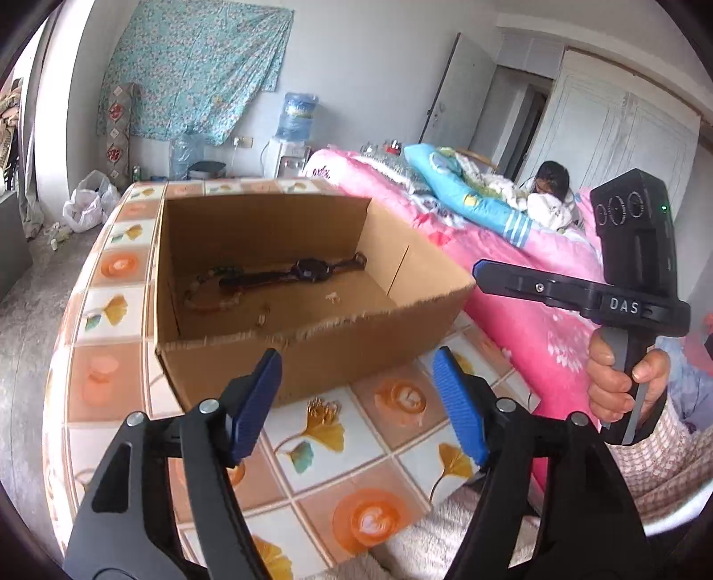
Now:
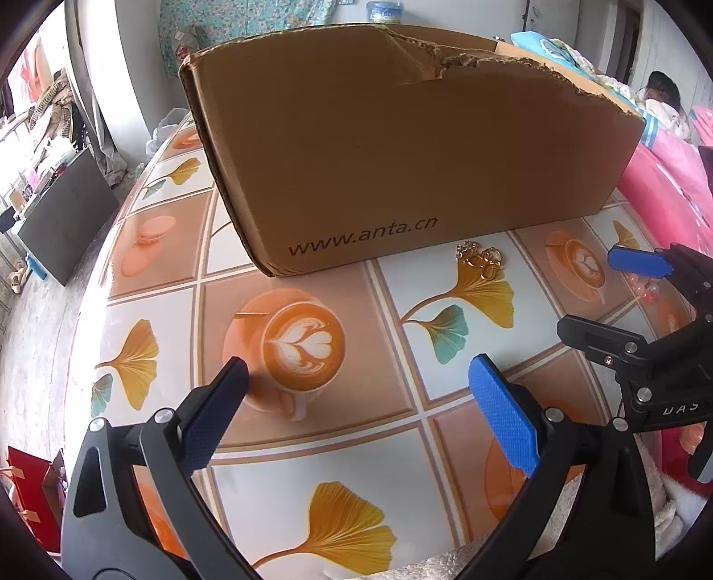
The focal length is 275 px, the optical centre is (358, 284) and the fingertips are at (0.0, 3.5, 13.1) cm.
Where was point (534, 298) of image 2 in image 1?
[360, 431]
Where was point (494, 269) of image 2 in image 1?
[331, 416]
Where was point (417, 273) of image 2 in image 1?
[284, 421]
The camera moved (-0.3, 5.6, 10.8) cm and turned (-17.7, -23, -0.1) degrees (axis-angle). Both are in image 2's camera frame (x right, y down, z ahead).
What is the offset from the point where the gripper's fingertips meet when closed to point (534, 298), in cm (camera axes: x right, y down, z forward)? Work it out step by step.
Match in image 1: (360, 431)
Lens distortion: too large to triangulate
Estimated depth ≈ 13.7 cm
Right of the camera ≈ 10.3 cm
Down from the camera ≈ 0.8 cm
Offset = (right, down, depth) - fingertips = (10.3, 0.8, 13.7) - (0.0, 3.5, 13.1) = (10.3, -2.7, 0.6) cm
Between the fingers? no
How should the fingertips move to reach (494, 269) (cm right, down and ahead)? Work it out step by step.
Match in image 1: (331, 416)
Lens distortion: too large to triangulate
Estimated depth ≈ 14.8 cm
Right of the camera ≈ 8.0 cm
Down from the camera ≈ -0.9 cm
Offset = (right, down, depth) - fingertips = (8.0, -0.9, 14.8) - (0.0, 3.5, 13.1) = (8.0, -4.4, 1.7) cm
Between the fingers? no
